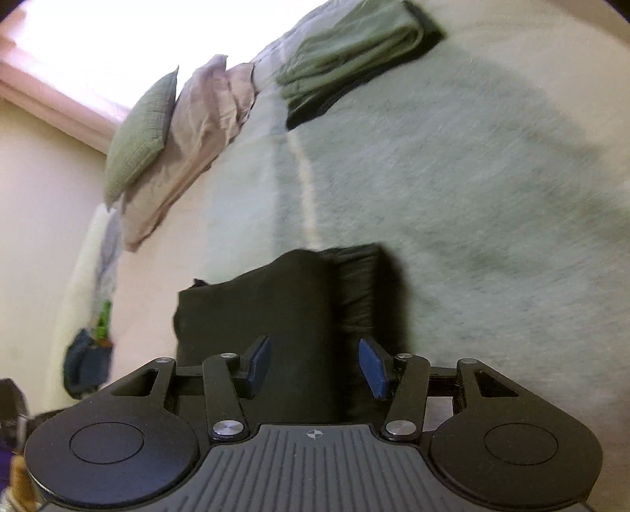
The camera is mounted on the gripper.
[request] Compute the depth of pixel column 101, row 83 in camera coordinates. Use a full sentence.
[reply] From the viewpoint of this photo, pixel column 101, row 83 is 1.326 m away.
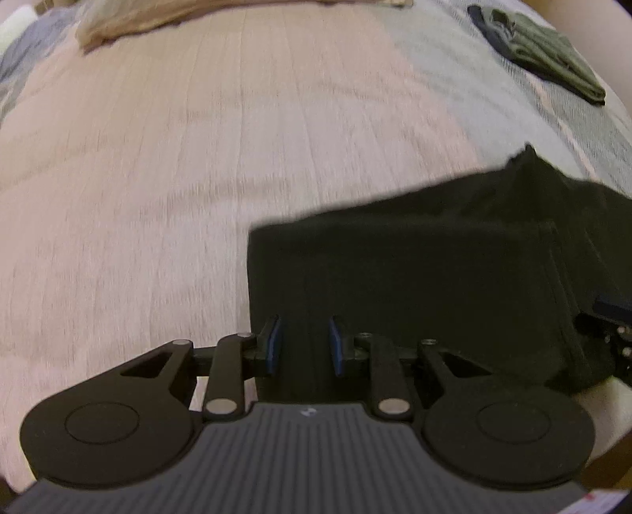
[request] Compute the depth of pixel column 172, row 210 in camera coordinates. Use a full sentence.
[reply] From the viewpoint of this photo, pixel column 172, row 210 is 0.262 m away.
